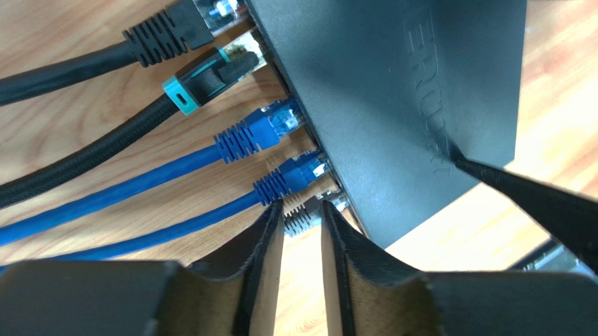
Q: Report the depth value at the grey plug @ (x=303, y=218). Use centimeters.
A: 15.1
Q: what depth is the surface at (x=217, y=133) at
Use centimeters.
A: 12.5
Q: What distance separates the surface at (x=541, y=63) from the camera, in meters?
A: 0.180
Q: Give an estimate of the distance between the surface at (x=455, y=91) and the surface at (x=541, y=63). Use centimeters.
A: 9.7
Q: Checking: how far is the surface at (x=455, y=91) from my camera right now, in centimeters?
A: 13.0
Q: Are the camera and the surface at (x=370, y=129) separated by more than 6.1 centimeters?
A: yes
